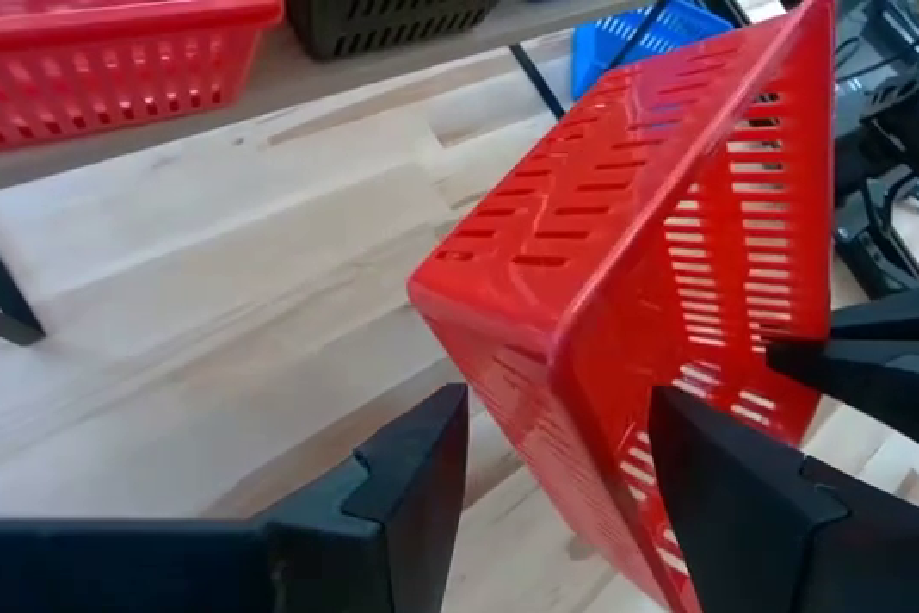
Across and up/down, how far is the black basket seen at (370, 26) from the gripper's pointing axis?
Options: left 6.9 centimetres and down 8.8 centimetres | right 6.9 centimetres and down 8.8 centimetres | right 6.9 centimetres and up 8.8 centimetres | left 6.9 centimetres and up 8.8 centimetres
left 6.9 centimetres and up 8.8 centimetres
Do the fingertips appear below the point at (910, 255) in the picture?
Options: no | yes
yes
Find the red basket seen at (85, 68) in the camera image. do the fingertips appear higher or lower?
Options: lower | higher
lower
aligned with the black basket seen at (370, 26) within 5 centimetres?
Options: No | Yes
No
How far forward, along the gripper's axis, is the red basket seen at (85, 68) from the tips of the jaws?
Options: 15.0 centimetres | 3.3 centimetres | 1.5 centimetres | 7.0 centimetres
7.0 centimetres
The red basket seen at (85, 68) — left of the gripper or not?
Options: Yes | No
Yes
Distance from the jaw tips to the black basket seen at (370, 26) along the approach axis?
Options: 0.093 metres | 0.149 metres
0.149 metres
